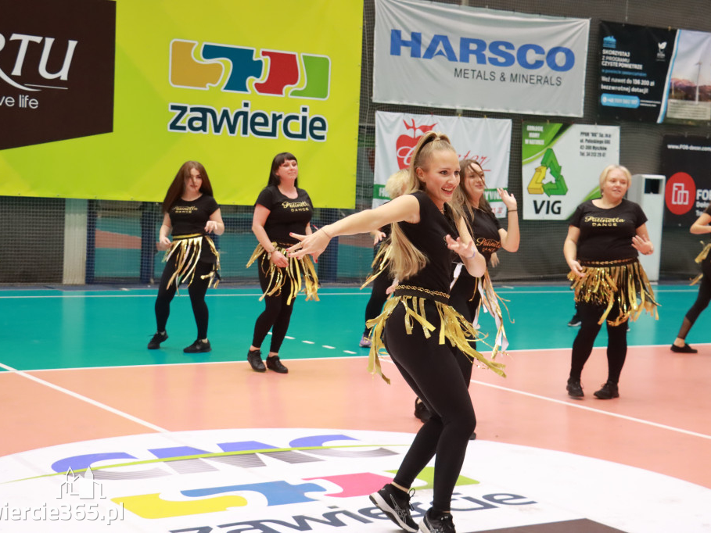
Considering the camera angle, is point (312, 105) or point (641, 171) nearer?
point (312, 105)

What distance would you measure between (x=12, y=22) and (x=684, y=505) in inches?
410

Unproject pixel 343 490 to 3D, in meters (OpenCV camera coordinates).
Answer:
(-0.06, 1.12, 4.36)

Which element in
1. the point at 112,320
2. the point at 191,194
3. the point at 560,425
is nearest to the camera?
the point at 560,425

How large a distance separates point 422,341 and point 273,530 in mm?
1030

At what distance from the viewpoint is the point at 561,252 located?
15.8m

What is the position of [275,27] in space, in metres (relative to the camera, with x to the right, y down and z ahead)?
(-1.19, -3.57, 13.00)

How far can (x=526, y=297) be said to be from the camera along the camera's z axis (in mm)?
13555

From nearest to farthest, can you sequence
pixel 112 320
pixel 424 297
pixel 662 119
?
pixel 424 297 → pixel 112 320 → pixel 662 119

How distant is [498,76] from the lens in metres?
14.6

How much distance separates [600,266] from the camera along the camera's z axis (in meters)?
6.80

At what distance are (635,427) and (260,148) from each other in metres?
8.25

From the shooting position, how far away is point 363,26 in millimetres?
13672

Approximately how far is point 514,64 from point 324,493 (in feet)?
38.3

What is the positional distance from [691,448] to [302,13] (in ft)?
31.5

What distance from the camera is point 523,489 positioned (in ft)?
14.6

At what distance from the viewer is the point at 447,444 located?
11.9 feet

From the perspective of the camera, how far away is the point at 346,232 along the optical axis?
3418mm

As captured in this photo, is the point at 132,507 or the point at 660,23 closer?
the point at 132,507

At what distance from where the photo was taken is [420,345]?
12.1 feet

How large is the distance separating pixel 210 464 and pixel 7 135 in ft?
27.4

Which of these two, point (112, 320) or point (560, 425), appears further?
point (112, 320)

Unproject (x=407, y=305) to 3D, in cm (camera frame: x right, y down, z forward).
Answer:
(22, 17, 379)
